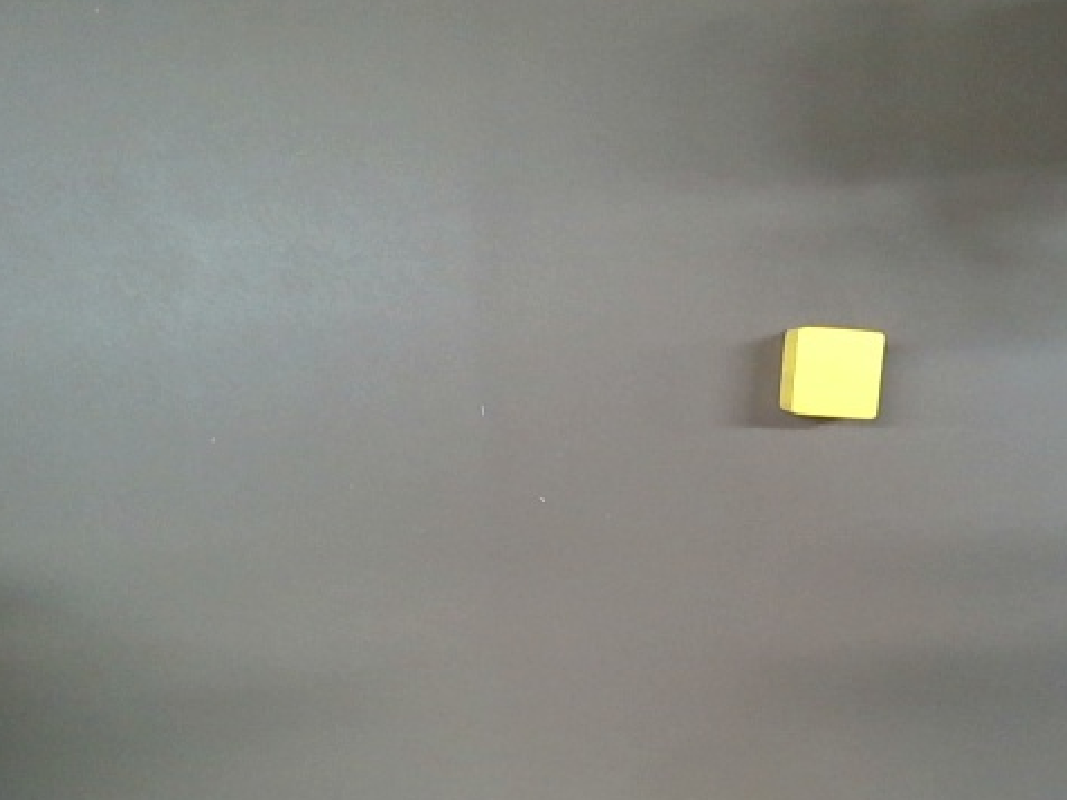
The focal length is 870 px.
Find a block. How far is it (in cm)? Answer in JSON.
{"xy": [832, 375], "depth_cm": 49.3}
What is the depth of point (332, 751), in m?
0.593
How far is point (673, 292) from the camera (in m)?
0.533
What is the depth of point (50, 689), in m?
0.585
